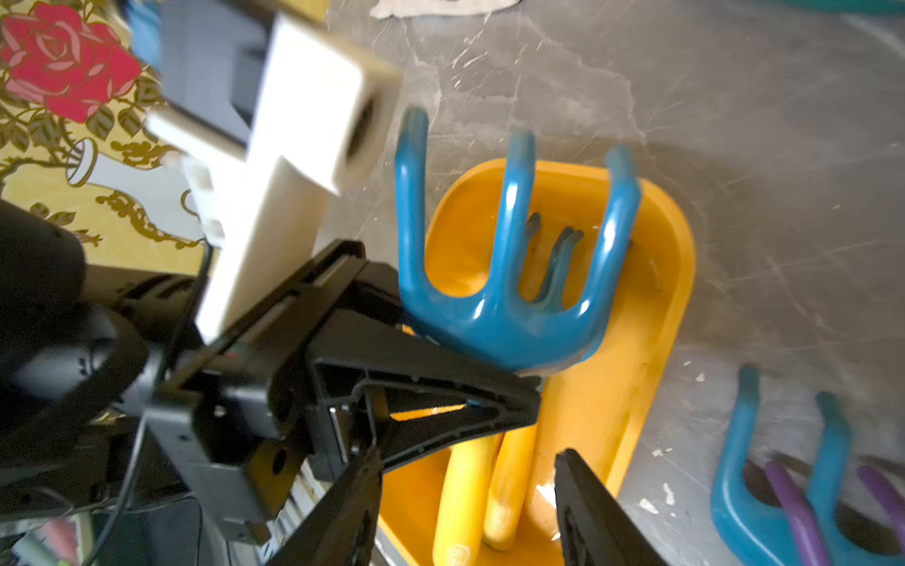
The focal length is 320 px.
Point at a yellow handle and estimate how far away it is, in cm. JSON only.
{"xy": [463, 500], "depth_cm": 17.8}
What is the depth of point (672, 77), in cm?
22.6
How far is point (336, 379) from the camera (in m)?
0.101
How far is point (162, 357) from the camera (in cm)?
11.2
